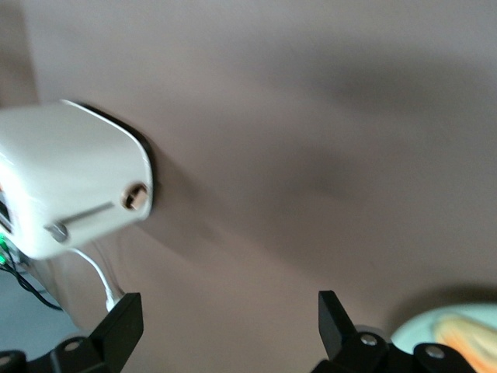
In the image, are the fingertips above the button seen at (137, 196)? no
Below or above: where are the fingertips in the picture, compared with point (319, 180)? below
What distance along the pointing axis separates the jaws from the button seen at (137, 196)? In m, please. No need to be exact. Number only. 0.23
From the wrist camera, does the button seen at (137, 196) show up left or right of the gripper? left
